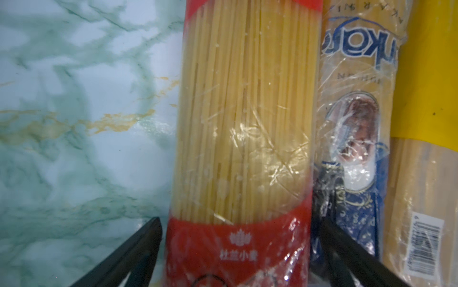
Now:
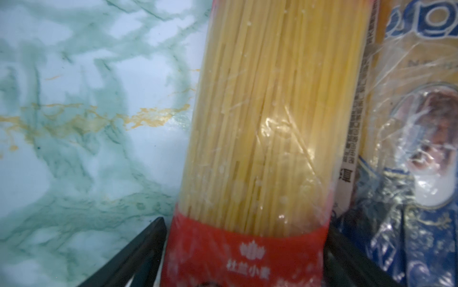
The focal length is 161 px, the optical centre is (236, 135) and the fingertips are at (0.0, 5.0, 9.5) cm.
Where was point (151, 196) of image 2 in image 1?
[116, 200]
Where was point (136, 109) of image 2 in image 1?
[99, 115]
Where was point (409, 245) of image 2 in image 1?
[339, 222]
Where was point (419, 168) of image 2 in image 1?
[347, 160]
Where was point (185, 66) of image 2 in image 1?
[150, 74]
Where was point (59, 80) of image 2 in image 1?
[13, 86]
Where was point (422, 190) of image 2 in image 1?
[349, 178]
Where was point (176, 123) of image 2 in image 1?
[142, 128]
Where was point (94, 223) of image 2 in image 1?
[52, 231]
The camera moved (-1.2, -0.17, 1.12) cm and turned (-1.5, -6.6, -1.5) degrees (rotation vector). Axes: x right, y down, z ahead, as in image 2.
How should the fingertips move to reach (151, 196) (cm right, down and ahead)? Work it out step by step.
In image 1: (116, 200)
Lens distortion: small
Without the rotation = (116, 200) rotated by (1.5, 6.6, 1.5) degrees = (142, 188)
Disparity in x = 142 - 151 = -9 px, too small to triangulate
Estimated depth: about 9.7 cm
Right of the camera: about -5.2 cm
Down from the camera: about 3.5 cm
From the fingertips = (right, down, depth) - fingertips = (-5.2, 3.5, 9.7) - (0.0, 5.0, 9.5) = (-5.2, -1.5, 0.2) cm
Between the fingers? no
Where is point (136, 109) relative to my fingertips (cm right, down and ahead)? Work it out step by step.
In image 1: (99, 115)
Lens distortion: small
Without the rotation = (99, 115) rotated by (1.5, 6.6, 1.5) degrees = (128, 109)
Disparity in x = 128 - 136 = -8 px, too small to triangulate
Estimated depth: about 9.5 cm
Right of the camera = (x - centre x) * depth / focal length = (136 - 236) * 9.5 / 161 = -5.9 cm
Down from the camera = (y - centre y) * depth / focal length = (109 - 135) * 9.5 / 161 = -1.5 cm
From the fingertips = (right, down, depth) - fingertips = (-5.9, -1.5, 9.5) - (0.0, 5.0, 9.5) = (-5.9, -6.5, 0.0) cm
Between the fingers? no
